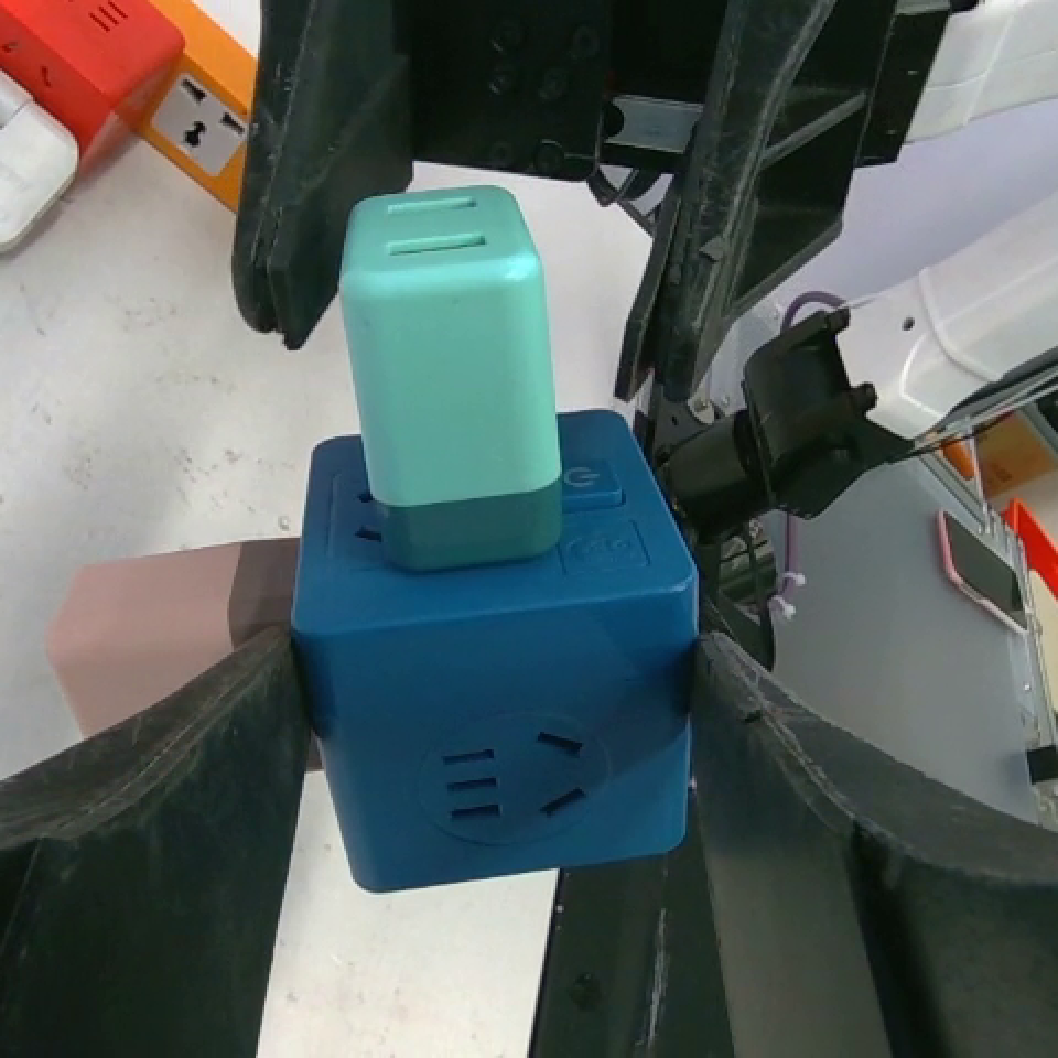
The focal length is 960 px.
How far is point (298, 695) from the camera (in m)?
0.136
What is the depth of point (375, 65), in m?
0.156
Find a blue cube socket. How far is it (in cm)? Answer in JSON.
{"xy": [494, 673], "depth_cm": 13.6}
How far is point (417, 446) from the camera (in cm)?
12.6
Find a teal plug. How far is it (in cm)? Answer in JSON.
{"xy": [444, 270], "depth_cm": 11.4}
